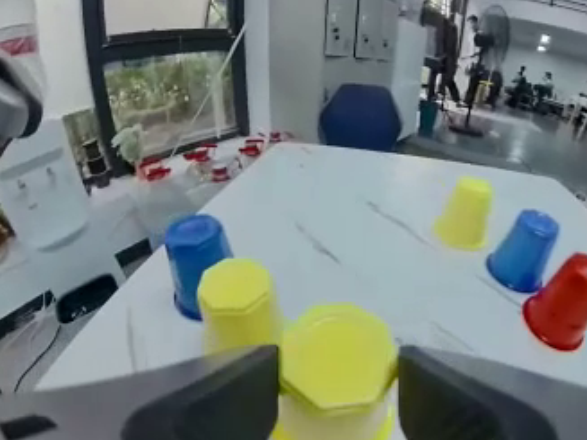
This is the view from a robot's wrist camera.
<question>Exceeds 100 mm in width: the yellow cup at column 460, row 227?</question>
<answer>No</answer>
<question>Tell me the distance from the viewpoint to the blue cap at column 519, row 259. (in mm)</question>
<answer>260 mm</answer>
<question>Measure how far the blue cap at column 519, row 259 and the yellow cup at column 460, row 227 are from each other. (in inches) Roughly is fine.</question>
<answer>3 in</answer>
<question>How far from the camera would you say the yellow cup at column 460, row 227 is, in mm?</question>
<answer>326 mm</answer>
